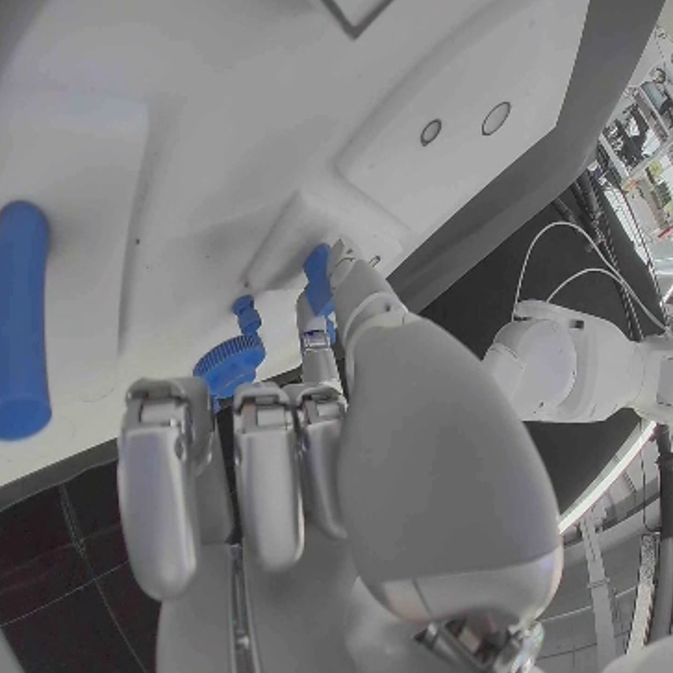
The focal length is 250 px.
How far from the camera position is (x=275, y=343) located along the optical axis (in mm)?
242

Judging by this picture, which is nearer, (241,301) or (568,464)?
(241,301)

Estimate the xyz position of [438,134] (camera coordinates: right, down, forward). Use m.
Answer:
(0.048, -0.082, 0.103)

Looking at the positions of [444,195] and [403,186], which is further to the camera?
[444,195]

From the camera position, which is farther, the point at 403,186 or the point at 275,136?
the point at 403,186

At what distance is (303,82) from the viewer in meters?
0.065

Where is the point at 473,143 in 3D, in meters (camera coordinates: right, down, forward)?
(0.080, -0.096, 0.121)

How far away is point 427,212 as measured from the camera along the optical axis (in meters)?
0.169

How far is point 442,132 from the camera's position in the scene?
10.3cm

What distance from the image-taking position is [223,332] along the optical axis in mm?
167

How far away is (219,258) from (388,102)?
0.092 meters

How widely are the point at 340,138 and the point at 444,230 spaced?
0.650 ft

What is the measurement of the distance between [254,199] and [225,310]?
7.1cm

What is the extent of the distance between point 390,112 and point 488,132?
0.080 metres

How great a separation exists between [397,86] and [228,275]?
10.5cm

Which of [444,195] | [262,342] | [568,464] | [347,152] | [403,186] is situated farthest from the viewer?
[568,464]

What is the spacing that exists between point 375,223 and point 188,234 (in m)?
0.111

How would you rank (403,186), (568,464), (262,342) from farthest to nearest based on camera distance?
(568,464) → (262,342) → (403,186)

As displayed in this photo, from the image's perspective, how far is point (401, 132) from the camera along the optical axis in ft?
0.309

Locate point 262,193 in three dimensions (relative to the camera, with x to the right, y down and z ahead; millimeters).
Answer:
(-31, -47, 96)

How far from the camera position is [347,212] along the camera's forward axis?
133mm

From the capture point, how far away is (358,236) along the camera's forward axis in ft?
0.506

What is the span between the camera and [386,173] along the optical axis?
0.373ft
